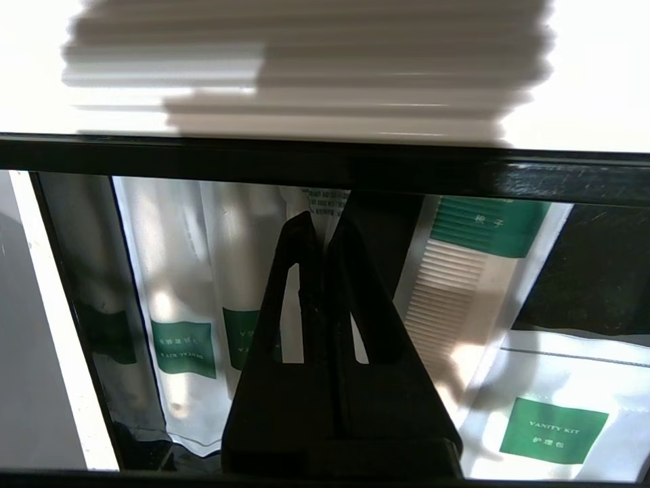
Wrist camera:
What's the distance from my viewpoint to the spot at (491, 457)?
17.6 centimeters or so.
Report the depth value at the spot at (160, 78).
8.6 centimeters or so.
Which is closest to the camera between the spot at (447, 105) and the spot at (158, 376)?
The spot at (447, 105) is the nearer one.
